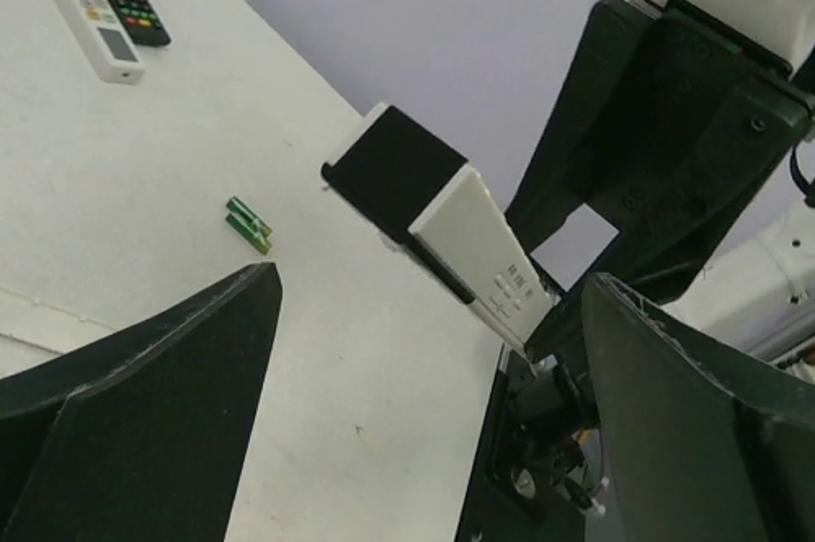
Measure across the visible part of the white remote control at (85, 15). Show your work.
True span ≈ 3.9 cm
Endpoints: (68, 25), (106, 3)
Span in pixels = sqrt((106 - 68)^2 + (25 - 3)^2) = 44 px
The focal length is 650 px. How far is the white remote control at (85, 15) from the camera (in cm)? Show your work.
Distance = focal length * true span / span in pixels = 650 * 3.9 / 44 = 57.6 cm
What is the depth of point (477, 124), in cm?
83.5
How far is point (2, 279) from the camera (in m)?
0.358
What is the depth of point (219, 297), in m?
0.120
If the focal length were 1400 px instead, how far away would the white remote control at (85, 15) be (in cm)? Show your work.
Distance = focal length * true span / span in pixels = 1400 * 3.9 / 44 = 124.1 cm
